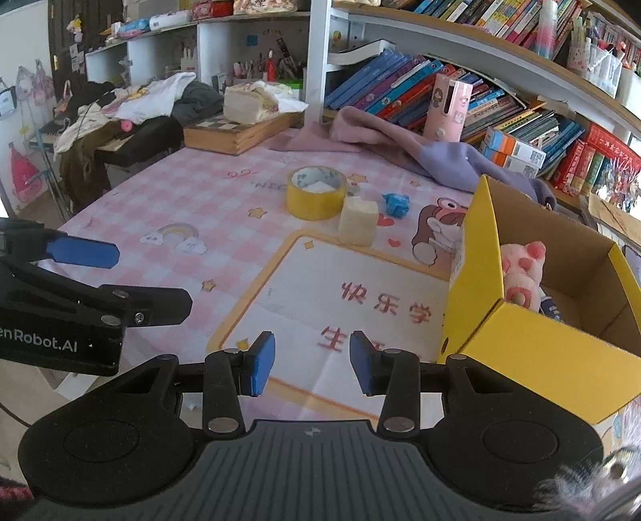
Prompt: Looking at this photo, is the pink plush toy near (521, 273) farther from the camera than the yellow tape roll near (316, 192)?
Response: No.

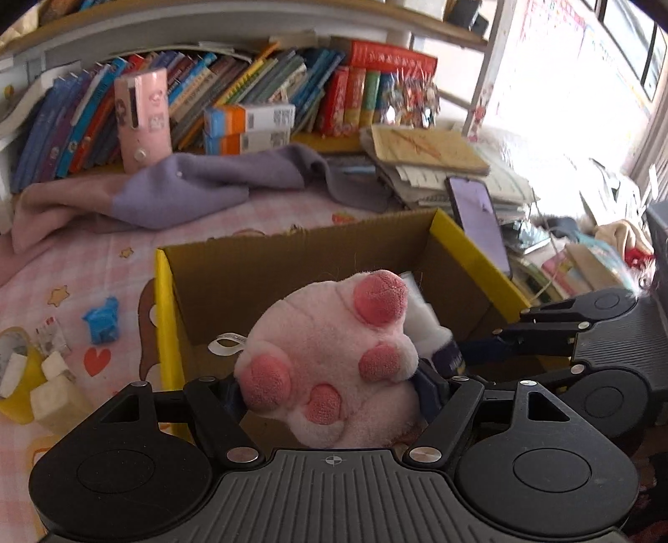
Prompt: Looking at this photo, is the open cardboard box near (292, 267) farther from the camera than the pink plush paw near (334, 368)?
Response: Yes.

